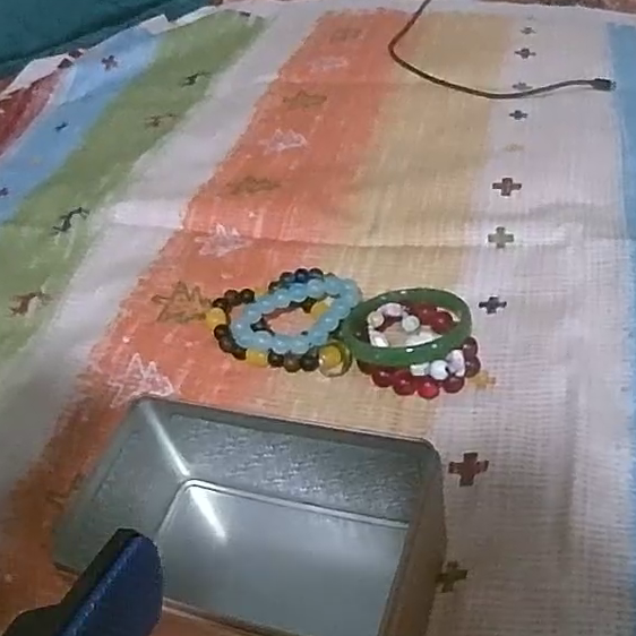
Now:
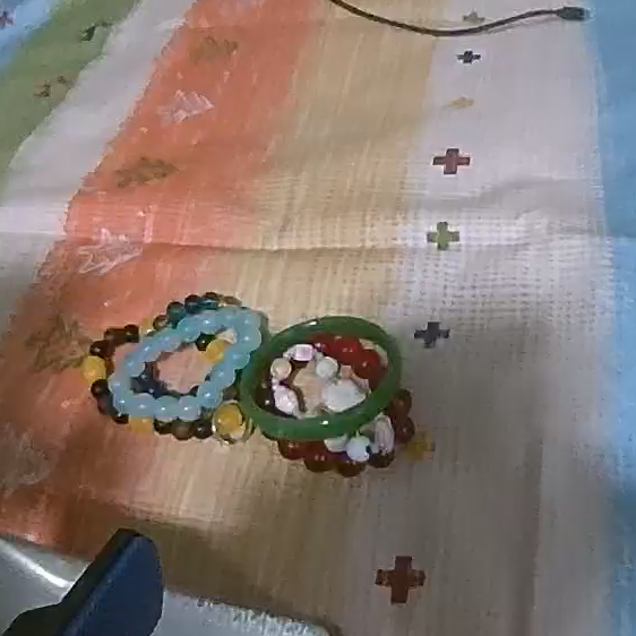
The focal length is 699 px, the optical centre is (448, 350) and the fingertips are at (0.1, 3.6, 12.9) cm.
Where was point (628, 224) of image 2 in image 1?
out of view
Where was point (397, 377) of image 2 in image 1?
[466, 329]
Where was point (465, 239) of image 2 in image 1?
[518, 240]
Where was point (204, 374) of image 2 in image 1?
[310, 324]
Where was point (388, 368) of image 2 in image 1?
[459, 323]
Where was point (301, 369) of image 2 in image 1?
[391, 322]
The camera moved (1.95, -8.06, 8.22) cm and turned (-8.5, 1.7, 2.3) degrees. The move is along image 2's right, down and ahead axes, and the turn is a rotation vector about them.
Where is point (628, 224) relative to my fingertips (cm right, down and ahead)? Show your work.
Same point in image 1: out of view, so can't triangulate
Estimated depth ≈ 34.4 cm
Right of the camera ≈ 9.2 cm
Down from the camera ≈ -6.4 cm
From the fingertips = (right, down, depth) − fingertips = (9.2, -6.4, 34.4) − (0.1, 3.6, 12.9) = (9.1, -10.0, 21.5) cm
If I closed now, would that point be between the fingertips? no
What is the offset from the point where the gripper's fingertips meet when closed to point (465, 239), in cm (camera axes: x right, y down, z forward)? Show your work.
Same point in image 1: (518, 240)
Lens distortion: small
Without the rotation = (518, 240) rotated by (8.5, -1.7, -2.3) degrees = (492, 128)
Shift in y = 128 − 239 = -111 px
Pixels from centre = 128 − 350 = -222 px
Depth = (focal length × move down − pixels from centre × move ahead) ÷ shift = (699 × (-8.06) − (-222) × 8.22) ÷ (-111) = (-5633.94 − (-1824.84)) ÷ (-111) = -3809.1 ÷ (-111) = 34.3 cm
Right of the camera = (x − centre x) × depth ÷ focal length = (465 − 448) × 34.3 ÷ 699 = 0.8 cm
Down from the camera = (y − centre y) × depth ÷ focal length = (239 − 350) × 34.3 ÷ 699 = -5.4 cm
From the fingertips = (right, down, depth) − fingertips = (0.8, -5.4, 34.3) − (0.1, 3.6, 12.9) = (0.7, -9.0, 21.4) cm
If I closed now, would that point be between the fingertips? no
